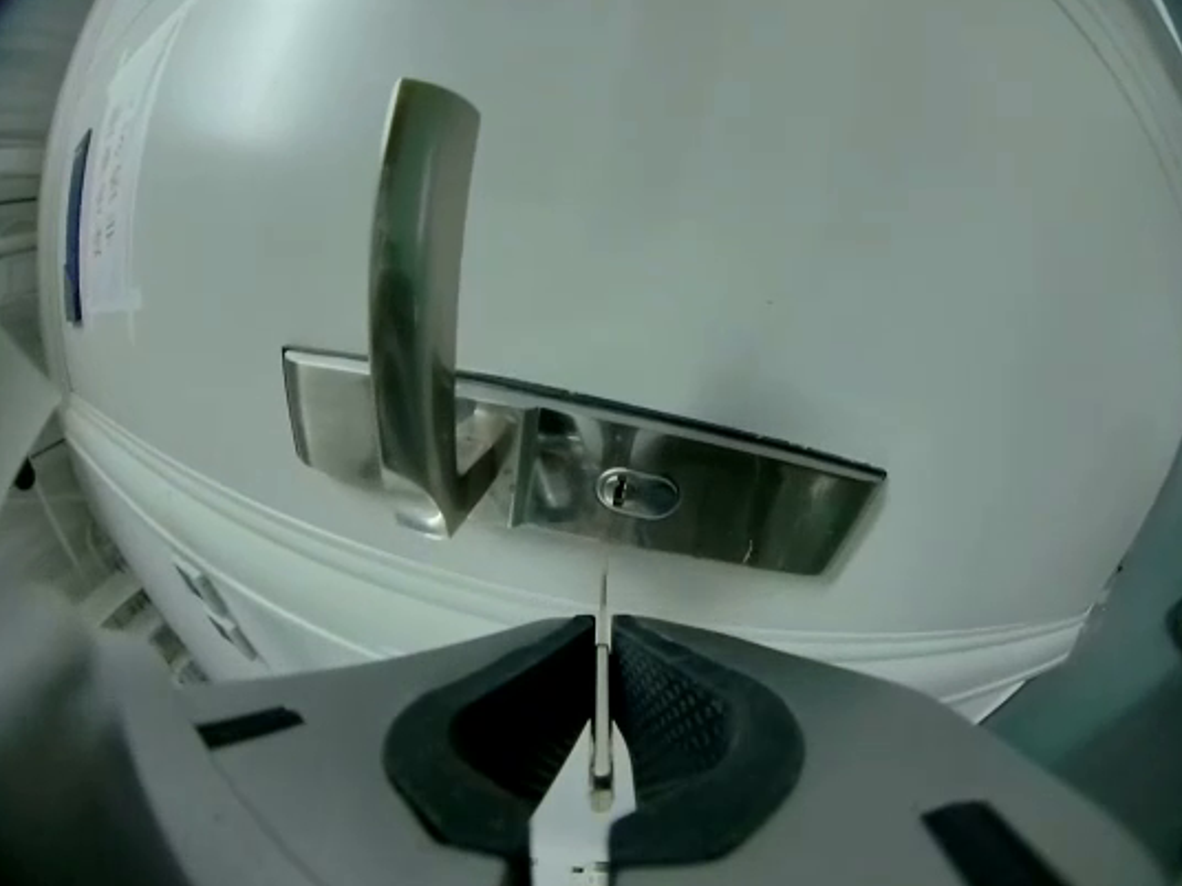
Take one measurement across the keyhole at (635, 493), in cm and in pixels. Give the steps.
Physical size ≈ 4.0 cm
Endpoints: (595, 484), (677, 504)
Apparent size = √((677 − 595)² + (504 − 484)²) = 84 px
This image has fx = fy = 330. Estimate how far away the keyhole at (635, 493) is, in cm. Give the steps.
Distance = focal length × physical size / apparent size = 330 × 4.0 / 84 = 15.7 cm
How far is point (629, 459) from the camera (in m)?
0.147
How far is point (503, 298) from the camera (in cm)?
12.7
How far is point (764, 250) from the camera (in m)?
0.115
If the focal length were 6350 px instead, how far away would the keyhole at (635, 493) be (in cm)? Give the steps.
Distance = focal length × physical size / apparent size = 6350 × 4.0 / 84 = 302.4 cm
